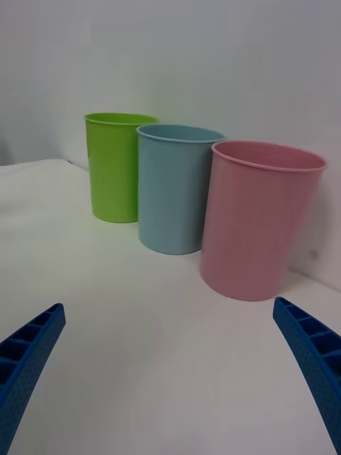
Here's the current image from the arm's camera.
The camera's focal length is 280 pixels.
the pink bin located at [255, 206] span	263mm
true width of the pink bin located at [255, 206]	138mm
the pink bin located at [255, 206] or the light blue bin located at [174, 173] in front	The pink bin
